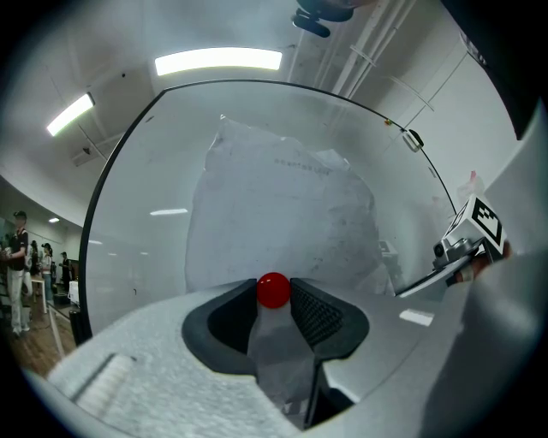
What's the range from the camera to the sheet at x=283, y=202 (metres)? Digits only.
0.141

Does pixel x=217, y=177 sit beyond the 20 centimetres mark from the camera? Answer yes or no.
no

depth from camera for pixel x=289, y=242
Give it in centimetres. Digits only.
12.6

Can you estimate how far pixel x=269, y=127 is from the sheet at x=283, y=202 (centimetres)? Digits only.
15.6

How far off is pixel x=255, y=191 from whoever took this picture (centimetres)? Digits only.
14.3

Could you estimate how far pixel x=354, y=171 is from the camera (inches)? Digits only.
7.5

